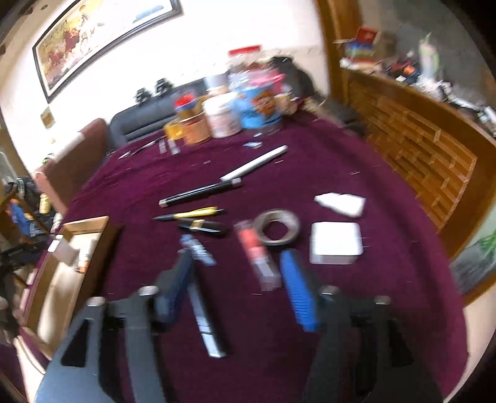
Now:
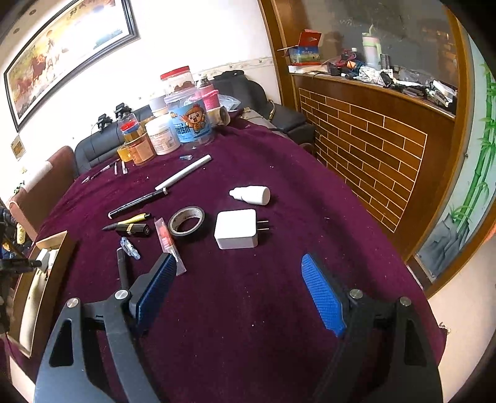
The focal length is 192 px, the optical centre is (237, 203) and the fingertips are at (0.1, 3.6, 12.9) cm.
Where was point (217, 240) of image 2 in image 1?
[316, 254]
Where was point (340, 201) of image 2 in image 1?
[421, 224]
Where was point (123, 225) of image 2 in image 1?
[187, 220]
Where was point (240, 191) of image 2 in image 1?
[332, 198]
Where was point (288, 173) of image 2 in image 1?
[373, 184]
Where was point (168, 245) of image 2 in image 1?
[260, 256]
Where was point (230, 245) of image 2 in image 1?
[328, 261]
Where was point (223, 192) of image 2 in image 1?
[308, 196]
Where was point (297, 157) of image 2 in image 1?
[380, 167]
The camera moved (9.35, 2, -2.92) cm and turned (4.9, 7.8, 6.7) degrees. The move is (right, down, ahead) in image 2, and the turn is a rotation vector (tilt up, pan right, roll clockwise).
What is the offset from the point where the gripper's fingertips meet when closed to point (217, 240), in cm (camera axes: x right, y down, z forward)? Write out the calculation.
Match in image 1: (316, 254)
Lens distortion: too large to triangulate
Depth by eye ≈ 22.2 cm
Right of the camera ≈ -2.5 cm
Down from the camera ≈ 4.3 cm
From the fingertips = (right, down, depth) - fingertips = (-2.5, 4.3, 22.2) - (0.1, 3.6, 12.9) = (-2.6, 0.7, 9.3) cm
Would closing now pinch that exact spot? no
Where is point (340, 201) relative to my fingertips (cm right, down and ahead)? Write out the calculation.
Match in image 1: (421, 224)
Lens distortion: too large to triangulate
Depth by eye ≈ 23.4 cm
Right of the camera ≈ 14.0 cm
Down from the camera ≈ -0.2 cm
From the fingertips = (right, down, depth) - fingertips = (14.0, -0.2, 23.4) - (0.1, 3.6, 12.9) = (13.9, -3.8, 10.5) cm
Would closing now pinch that exact spot? no
